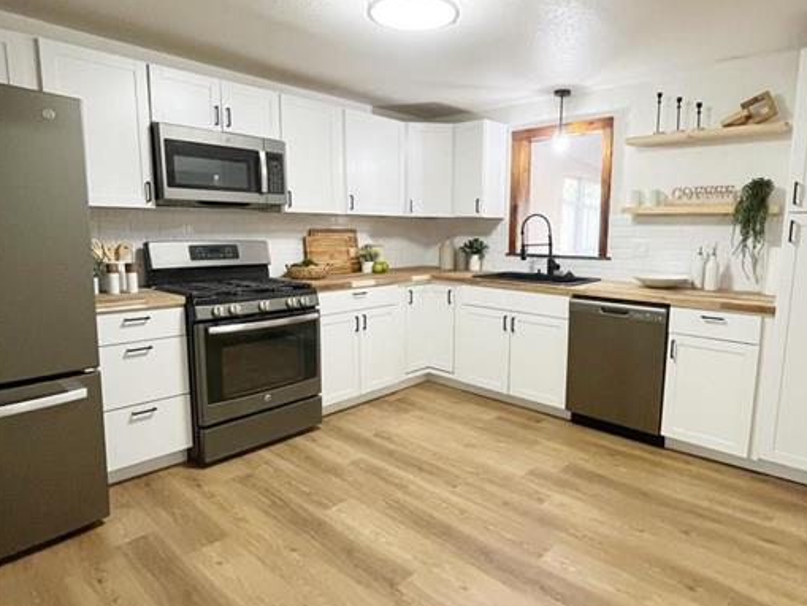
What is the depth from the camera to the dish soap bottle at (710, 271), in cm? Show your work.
Opposite edges: (714, 243), (714, 292)
Actual size across the line of sight: about 31.9 cm
Size in the image = 292 - 243 = 49 px
Focal length: about 510 px
Depth = focal length * actual size / size in the image = 510 * 31.9 / 49 = 332.0 cm
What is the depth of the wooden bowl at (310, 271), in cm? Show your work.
Opposite edges: (285, 271), (329, 271)
Actual size across the line of sight: about 32.6 cm
Size in the image = 329 - 285 = 44 px
Depth = focal length * actual size / size in the image = 510 * 32.6 / 44 = 377.9 cm
